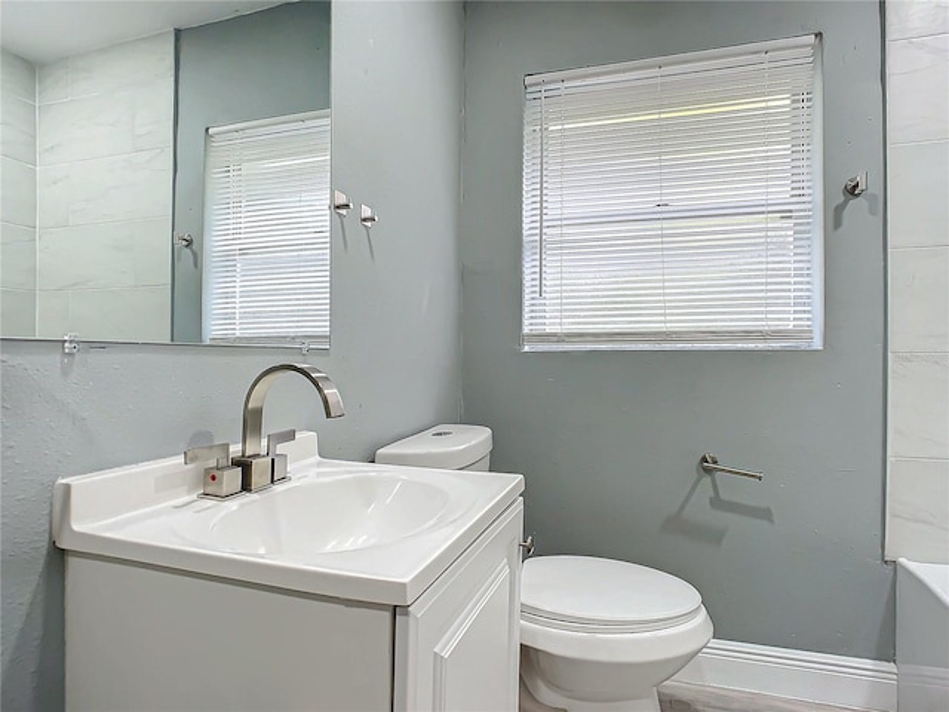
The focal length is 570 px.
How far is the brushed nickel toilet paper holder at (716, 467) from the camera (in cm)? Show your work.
Edge pixels: (700, 458), (761, 481)
True size ~ 20.2 cm
Size in the image = sqrt((761 - 700)**2 + (481 - 458)**2) = 65 px
Depth = focal length * true size / size in the image = 570 * 20.2 / 65 = 177.1 cm
